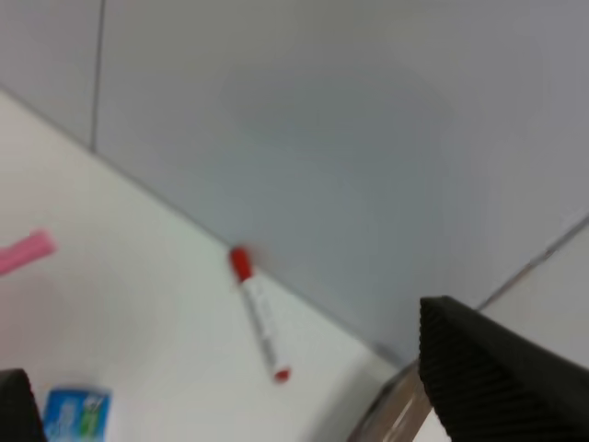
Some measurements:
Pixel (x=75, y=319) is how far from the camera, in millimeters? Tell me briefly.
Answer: Pixel (x=75, y=319) lies at roughly 460 mm from the camera.
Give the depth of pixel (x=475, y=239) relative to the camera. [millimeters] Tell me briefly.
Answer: In this image, the depth of pixel (x=475, y=239) is roughly 376 mm.
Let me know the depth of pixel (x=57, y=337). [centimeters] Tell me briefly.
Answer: Pixel (x=57, y=337) has a depth from the camera of 44.8 cm.
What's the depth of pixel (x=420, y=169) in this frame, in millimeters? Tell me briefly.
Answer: The range from the camera to pixel (x=420, y=169) is 358 mm.
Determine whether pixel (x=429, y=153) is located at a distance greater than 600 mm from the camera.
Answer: nope
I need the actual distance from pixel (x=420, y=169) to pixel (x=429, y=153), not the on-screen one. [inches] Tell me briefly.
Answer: The 3D distance between pixel (x=420, y=169) and pixel (x=429, y=153) comes to 0.6 in.
